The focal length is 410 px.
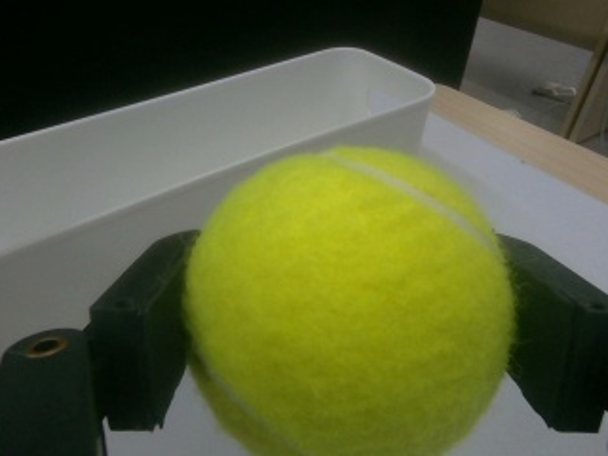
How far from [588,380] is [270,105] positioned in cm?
25.7

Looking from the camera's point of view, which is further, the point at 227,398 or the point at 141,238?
the point at 141,238

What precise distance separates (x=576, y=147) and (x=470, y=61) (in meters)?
2.151

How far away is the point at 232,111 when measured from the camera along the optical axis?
27.5 cm

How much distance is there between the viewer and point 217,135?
0.278 m

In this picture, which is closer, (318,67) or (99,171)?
(99,171)

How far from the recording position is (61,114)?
1.001 meters

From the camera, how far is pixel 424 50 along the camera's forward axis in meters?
1.365

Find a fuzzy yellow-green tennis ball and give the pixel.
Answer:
(346, 304)

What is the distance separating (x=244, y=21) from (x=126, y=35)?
301mm

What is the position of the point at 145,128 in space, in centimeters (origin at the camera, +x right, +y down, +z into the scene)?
(-9.6, -6.1, 24.9)

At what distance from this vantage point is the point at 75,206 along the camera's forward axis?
0.249 meters

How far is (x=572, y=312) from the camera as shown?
6.7 cm

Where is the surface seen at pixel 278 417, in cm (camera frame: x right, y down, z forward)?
(-0.4, 3.1, 6.8)

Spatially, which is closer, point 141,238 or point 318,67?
point 141,238

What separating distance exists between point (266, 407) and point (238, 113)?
0.785ft

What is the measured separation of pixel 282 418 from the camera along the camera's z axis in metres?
0.068

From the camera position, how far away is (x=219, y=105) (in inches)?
10.56
